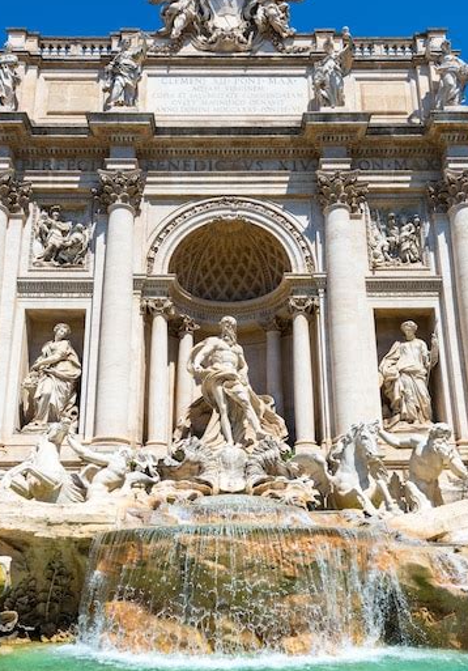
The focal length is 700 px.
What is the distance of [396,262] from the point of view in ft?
68.8

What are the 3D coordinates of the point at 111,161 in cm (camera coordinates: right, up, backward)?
(-364, 518, -2081)

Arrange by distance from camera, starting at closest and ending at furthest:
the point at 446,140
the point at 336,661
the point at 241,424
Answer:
the point at 336,661, the point at 241,424, the point at 446,140

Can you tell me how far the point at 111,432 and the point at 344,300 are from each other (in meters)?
7.28

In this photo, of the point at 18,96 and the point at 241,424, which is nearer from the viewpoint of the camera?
the point at 241,424

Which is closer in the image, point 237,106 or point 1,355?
point 1,355

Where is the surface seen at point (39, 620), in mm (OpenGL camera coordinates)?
(-3047, -4472, -10996)

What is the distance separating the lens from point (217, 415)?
18.1 m

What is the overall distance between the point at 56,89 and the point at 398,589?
19052mm

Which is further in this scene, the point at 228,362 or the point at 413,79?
the point at 413,79

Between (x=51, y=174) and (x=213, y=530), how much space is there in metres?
14.3

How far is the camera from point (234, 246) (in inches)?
870

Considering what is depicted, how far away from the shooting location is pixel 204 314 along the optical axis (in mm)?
22063

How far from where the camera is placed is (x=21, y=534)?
10835 millimetres

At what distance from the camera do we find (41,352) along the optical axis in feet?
66.5

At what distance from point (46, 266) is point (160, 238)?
3427mm

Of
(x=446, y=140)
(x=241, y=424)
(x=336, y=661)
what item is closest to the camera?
(x=336, y=661)

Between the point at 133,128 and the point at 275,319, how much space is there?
7.07 m

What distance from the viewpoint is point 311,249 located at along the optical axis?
20659 mm

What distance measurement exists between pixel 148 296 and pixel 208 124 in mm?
5985

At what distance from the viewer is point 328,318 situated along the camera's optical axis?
1976 cm

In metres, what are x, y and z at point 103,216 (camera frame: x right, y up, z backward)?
(-3.88, 3.55, -20.85)

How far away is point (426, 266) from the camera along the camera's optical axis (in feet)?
68.4
